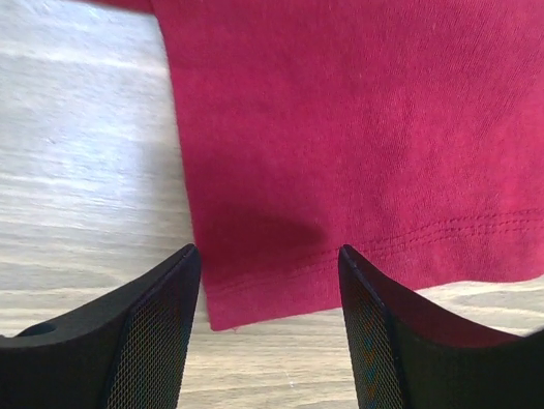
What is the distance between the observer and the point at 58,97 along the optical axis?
0.436ft

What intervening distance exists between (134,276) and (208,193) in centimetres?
4.6

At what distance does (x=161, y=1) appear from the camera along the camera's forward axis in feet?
0.405

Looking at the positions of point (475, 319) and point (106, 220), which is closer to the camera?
point (106, 220)

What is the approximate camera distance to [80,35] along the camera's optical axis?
12.7 centimetres

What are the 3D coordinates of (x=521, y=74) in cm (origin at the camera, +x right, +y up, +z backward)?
(9.2, 4.8, -14.4)

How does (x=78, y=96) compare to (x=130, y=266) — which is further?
(x=130, y=266)

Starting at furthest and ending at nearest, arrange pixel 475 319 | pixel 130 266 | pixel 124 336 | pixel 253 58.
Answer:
pixel 475 319, pixel 130 266, pixel 253 58, pixel 124 336

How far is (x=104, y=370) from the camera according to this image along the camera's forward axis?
0.073 m

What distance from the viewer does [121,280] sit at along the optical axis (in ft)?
0.529

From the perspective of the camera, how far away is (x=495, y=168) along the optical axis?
0.158 metres

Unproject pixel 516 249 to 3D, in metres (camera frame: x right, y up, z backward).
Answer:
(0.106, -0.019, -0.171)

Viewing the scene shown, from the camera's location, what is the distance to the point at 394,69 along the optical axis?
13.9cm

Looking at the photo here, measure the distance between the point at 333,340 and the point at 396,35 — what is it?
130mm

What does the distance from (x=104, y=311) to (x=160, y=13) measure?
3.53 inches

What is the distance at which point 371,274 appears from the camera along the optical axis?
0.364 feet

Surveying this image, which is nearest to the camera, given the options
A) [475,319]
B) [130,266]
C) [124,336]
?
[124,336]

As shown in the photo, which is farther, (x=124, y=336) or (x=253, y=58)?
(x=253, y=58)

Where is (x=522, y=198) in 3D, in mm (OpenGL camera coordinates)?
(104, 3, -164)

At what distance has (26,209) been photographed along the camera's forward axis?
14.6 centimetres

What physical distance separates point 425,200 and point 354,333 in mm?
69

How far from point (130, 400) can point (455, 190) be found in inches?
5.35
